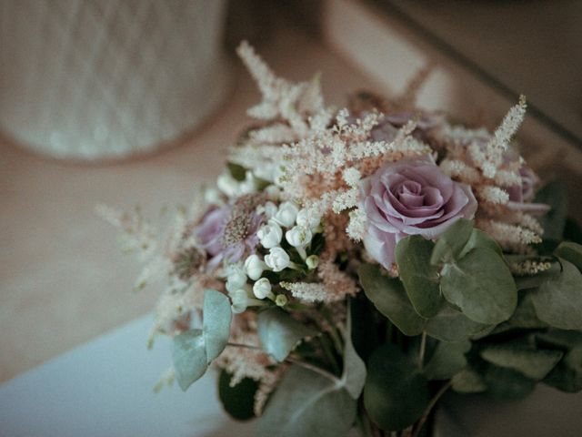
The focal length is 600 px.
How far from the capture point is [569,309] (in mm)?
406

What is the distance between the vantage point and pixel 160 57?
0.85 meters

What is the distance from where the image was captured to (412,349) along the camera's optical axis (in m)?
0.51

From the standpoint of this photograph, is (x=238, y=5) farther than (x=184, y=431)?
Yes

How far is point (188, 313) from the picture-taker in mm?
574

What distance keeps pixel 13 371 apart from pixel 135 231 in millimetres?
311

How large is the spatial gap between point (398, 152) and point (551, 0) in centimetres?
55

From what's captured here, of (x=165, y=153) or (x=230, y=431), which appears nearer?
(x=230, y=431)

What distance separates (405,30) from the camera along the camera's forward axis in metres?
0.98

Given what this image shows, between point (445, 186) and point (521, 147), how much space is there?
31cm

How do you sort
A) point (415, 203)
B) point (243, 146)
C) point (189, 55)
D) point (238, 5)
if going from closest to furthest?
point (415, 203) < point (243, 146) < point (189, 55) < point (238, 5)

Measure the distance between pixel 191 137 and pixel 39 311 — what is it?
38cm

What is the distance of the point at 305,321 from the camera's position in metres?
0.52

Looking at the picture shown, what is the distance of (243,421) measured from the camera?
59 cm

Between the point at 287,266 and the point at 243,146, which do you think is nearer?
the point at 287,266

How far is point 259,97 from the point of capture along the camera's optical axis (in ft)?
3.52

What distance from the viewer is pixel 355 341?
1.59 ft

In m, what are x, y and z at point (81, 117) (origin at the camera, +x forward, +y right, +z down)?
(0.89, -0.31, -0.15)

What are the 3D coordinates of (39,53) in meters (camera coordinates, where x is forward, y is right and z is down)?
(0.81, -0.34, -0.22)

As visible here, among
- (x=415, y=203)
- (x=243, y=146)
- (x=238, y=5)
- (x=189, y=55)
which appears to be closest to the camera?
(x=415, y=203)

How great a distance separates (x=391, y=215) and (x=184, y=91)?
2.00 feet

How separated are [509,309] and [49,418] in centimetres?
46

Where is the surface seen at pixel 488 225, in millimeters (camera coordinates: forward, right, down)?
(450, 148, 5)
